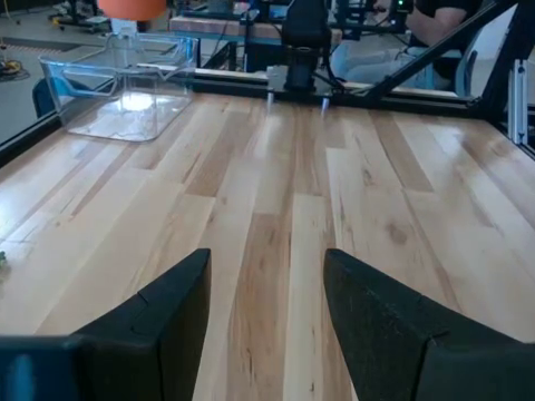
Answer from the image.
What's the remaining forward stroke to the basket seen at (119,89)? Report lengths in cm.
41.2
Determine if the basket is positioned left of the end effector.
yes
